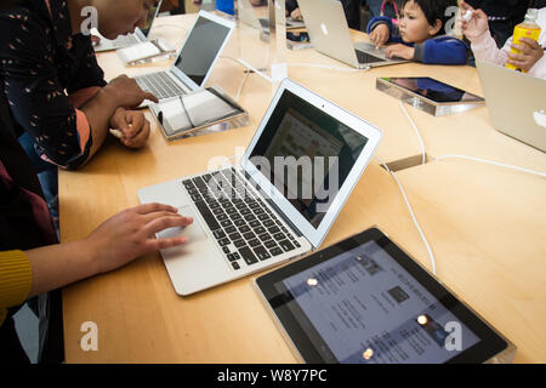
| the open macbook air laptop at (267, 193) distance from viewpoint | 65.0 centimetres |
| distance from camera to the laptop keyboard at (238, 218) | 61.8 centimetres |
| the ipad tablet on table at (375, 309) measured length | 26.0 centimetres |
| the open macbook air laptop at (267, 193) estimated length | 29.6 centimetres |
